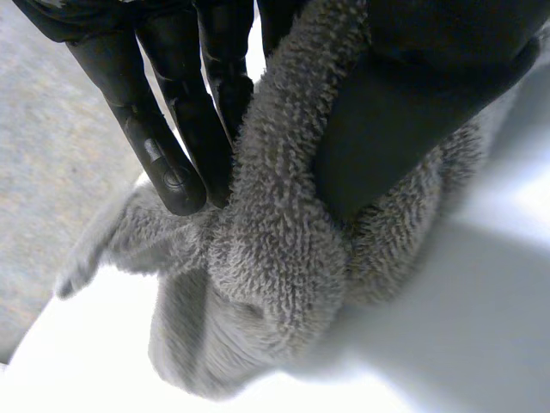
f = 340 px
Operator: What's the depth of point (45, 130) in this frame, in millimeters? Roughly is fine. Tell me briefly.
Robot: 585 mm or so.
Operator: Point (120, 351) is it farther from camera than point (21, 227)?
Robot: no
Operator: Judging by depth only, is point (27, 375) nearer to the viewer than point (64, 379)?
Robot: no
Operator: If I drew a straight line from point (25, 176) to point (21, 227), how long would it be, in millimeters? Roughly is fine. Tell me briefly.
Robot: I'd say 91 mm.
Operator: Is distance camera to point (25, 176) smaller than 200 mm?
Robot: no
